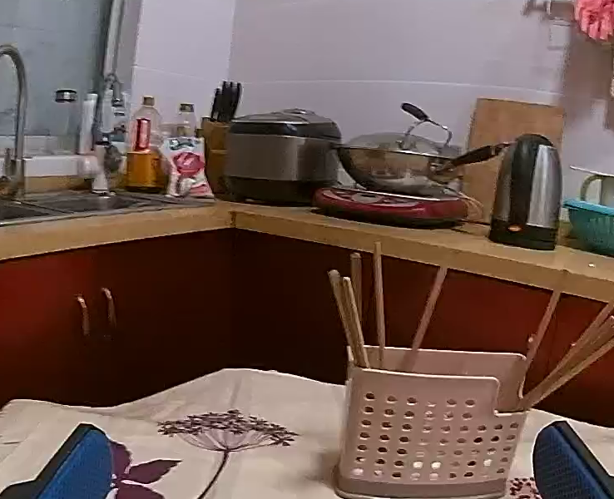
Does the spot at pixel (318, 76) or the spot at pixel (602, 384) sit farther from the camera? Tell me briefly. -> The spot at pixel (318, 76) is the farther one.
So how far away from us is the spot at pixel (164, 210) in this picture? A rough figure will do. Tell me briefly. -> That's 101 cm.
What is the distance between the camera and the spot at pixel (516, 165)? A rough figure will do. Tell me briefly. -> I'd estimate 95 cm.
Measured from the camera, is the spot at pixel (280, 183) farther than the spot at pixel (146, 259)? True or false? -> True.
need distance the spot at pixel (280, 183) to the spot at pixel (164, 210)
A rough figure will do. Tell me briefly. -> Best guess: 34 cm.
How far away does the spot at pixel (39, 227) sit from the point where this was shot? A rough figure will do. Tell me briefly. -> 77 cm.
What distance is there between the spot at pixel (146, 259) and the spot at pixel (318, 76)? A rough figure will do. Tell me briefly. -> roughly 98 cm
